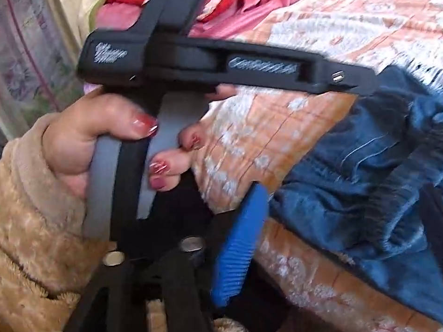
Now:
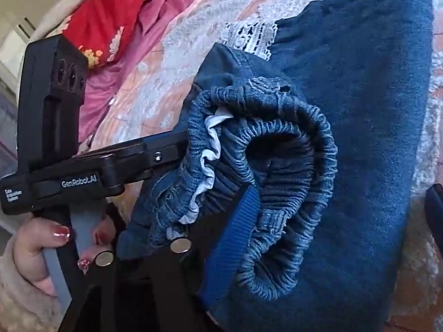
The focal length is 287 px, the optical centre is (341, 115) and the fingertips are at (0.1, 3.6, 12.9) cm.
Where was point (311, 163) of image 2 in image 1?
out of view
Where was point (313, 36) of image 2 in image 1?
out of view
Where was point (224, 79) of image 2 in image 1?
[434, 103]
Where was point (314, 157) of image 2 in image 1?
out of view
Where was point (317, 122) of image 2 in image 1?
out of view
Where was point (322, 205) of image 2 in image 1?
out of view
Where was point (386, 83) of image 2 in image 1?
out of view
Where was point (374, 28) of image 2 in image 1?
out of view
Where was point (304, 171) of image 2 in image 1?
out of view
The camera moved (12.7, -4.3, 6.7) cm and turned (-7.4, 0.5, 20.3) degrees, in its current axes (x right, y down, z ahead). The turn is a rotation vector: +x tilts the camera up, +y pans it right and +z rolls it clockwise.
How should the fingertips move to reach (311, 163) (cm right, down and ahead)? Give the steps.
Same point in image 1: out of view, so can't triangulate
Depth by eye ≈ 12.3 cm
Right of the camera = (x − centre x) × depth ÷ focal length = (311 − 341) × 12.3 ÷ 287 = -1.3 cm
Down from the camera = (y − centre y) × depth ÷ focal length = (163 − 115) × 12.3 ÷ 287 = 2.1 cm
From the fingertips = (right, down, depth) − fingertips = (-1.3, 2.1, 12.3) − (0.1, 3.6, 12.9) = (-1.4, -1.5, -0.6) cm
Would the fingertips close on that exact spot? maybe
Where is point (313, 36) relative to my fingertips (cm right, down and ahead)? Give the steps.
Same point in image 1: out of view, so can't triangulate
Depth by eye ≈ 17.5 cm
Right of the camera ≈ -1.8 cm
Down from the camera ≈ -5.0 cm
From the fingertips = (right, down, depth) − fingertips = (-1.8, -5.0, 17.5) − (0.1, 3.6, 12.9) = (-1.9, -8.6, 4.6) cm
Would the fingertips close on that exact spot? no
